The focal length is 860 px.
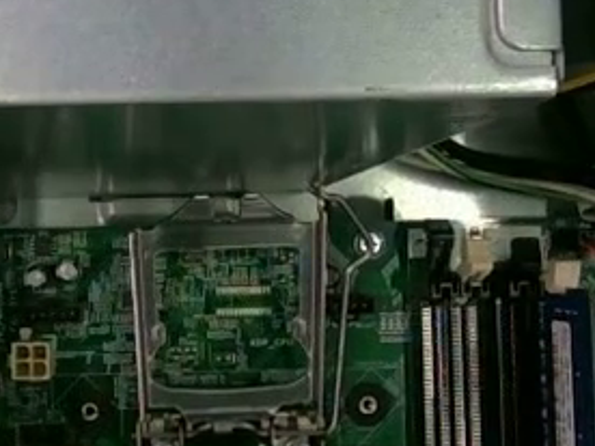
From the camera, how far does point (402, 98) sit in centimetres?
9.7

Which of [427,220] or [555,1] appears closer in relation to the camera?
[555,1]

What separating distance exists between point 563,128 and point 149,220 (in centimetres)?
12.2

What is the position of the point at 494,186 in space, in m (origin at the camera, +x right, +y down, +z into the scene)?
(0.054, -0.010, 0.248)

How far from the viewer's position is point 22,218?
229mm

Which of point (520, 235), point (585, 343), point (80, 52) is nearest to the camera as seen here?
point (80, 52)

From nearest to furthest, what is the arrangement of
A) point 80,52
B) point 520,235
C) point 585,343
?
point 80,52 → point 585,343 → point 520,235

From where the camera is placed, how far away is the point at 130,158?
0.475 ft

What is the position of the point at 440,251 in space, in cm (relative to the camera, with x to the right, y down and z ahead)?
(3.6, 0.7, 23.1)

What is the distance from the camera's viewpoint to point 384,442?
0.782 feet

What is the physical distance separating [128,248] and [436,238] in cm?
8.1

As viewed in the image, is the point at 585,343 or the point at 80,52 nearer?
the point at 80,52

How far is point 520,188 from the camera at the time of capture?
24.7cm

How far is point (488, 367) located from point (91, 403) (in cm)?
10.7

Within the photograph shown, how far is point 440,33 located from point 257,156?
0.056m

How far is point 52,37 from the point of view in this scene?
3.50 inches

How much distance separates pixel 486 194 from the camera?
25.2cm

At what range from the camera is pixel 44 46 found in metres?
0.089

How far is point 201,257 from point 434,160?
0.067 m

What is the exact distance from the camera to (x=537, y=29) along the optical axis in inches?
3.85

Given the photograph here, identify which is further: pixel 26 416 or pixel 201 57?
pixel 26 416

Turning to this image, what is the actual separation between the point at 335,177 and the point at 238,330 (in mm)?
58

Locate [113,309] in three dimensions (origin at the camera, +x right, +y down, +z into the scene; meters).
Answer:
(-0.050, 0.023, 0.226)
